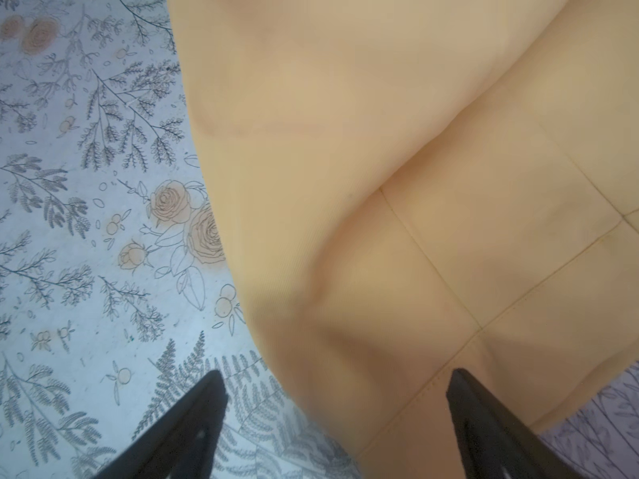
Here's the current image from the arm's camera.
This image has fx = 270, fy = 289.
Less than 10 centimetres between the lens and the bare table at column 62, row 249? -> Nope.
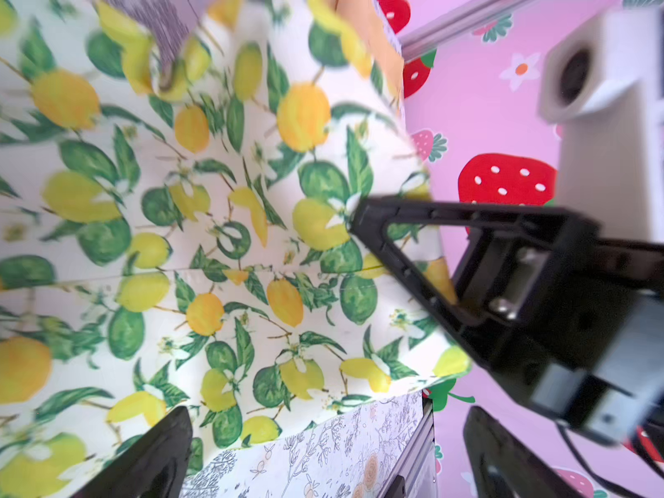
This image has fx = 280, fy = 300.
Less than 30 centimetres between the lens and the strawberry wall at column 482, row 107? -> Nope.
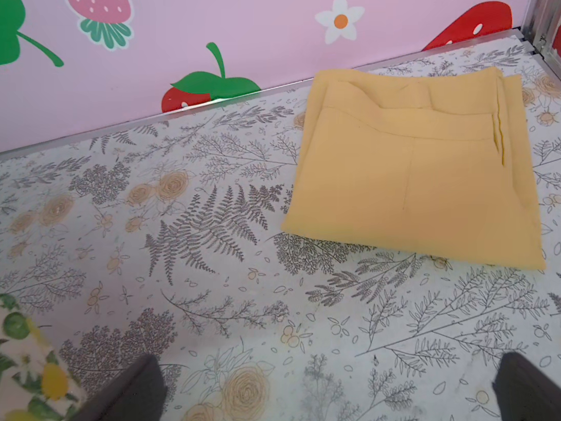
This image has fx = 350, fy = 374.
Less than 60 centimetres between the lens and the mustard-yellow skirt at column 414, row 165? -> Yep.
